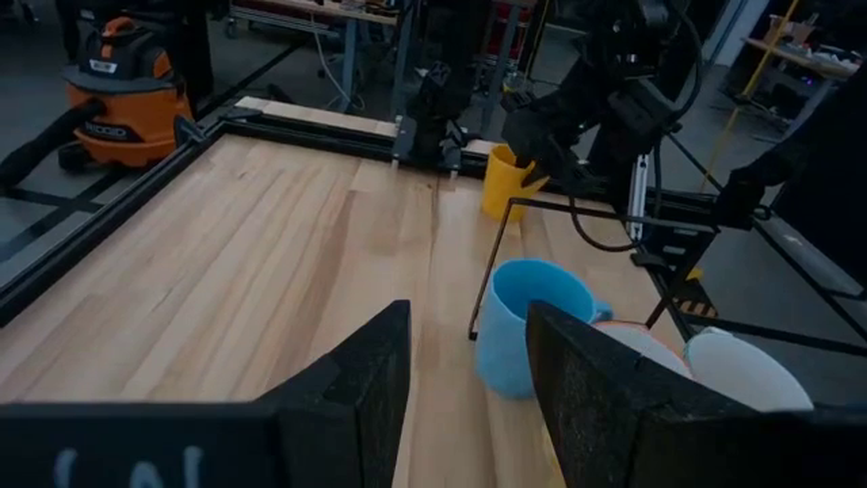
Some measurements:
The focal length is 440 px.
[request] What about the light blue mug @ (529, 279), within 16 centimeters of the jaw tips?
[reply] no
